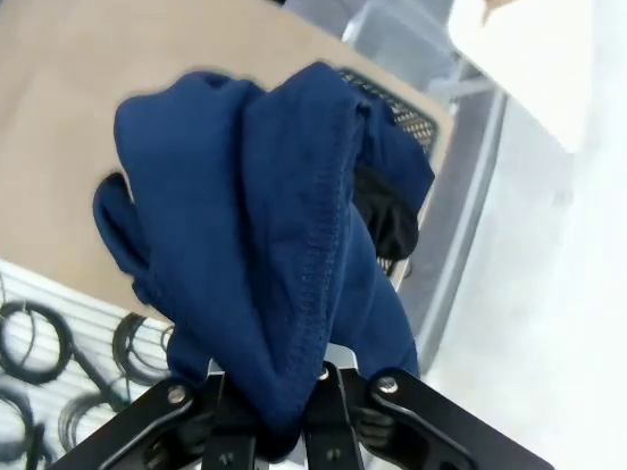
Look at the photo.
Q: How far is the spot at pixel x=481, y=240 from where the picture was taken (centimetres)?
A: 195
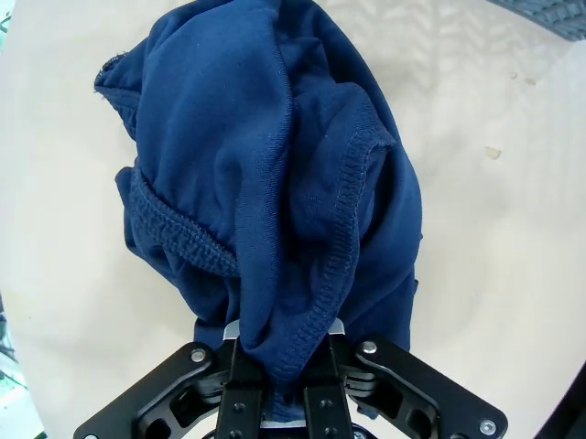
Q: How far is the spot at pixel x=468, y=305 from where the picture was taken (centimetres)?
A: 21
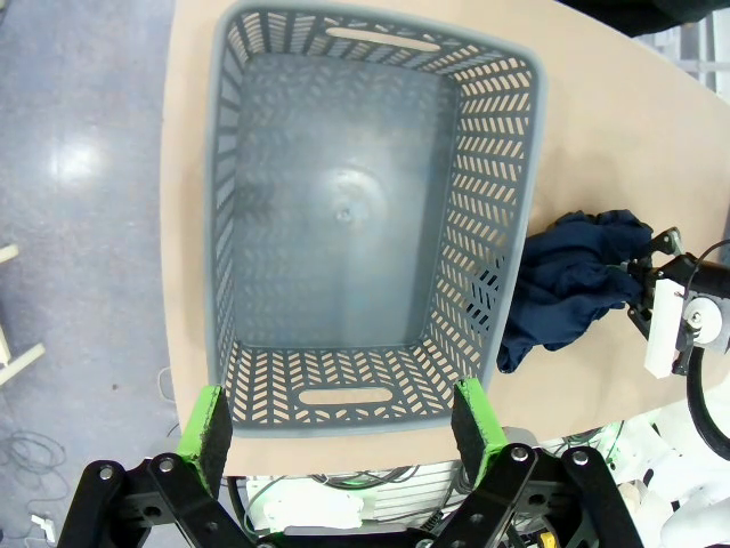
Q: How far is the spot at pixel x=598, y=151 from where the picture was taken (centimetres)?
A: 42
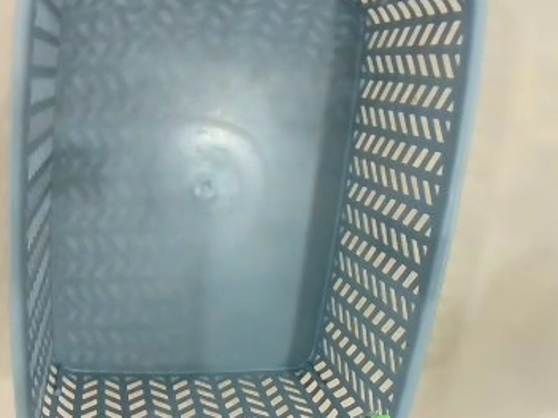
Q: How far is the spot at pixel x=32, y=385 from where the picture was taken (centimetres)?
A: 26
